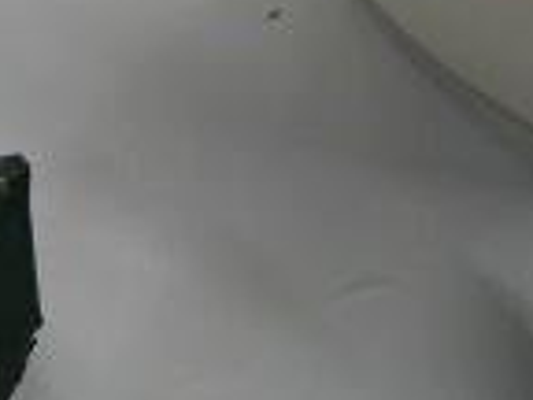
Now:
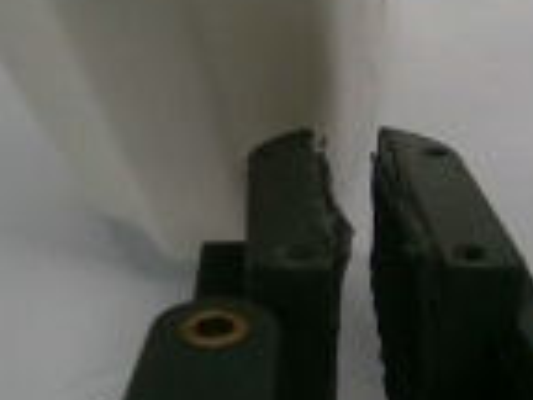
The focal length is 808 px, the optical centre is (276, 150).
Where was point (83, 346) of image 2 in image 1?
[339, 260]
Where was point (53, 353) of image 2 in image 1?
[309, 266]
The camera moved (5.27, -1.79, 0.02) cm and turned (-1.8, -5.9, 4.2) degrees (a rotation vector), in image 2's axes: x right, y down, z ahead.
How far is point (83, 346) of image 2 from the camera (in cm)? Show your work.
Same point in image 1: (339, 260)
Lens distortion: small
Corrected for the turn = (339, 260) rotated by (1.8, 5.9, -4.2) degrees = (430, 228)
Parallax in x = 430 − 83 = 347 px
Pixels from centre = 430 − 276 = 154 px
Depth = (focal length × move right − pixels from centre × move ahead) ÷ parallax = (808 × 5.27 − 154 × 0.02) ÷ 347 = (4258.16 − 3.08) ÷ 347 = 4255.08 ÷ 347 = 12.3 cm
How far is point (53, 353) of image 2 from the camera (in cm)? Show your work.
Same point in image 1: (309, 266)
Lens distortion: small
Corrected for the turn = (309, 266) rotated by (1.8, 5.9, -4.2) degrees = (400, 235)
Parallax in x = 400 − 53 = 347 px
Pixels from centre = 400 − 276 = 124 px
Depth = (focal length × move right − pixels from centre × move ahead) ÷ parallax = (808 × 5.27 − 124 × 0.02) ÷ 347 = (4258.16 − 2.48) ÷ 347 = 4255.68 ÷ 347 = 12.3 cm
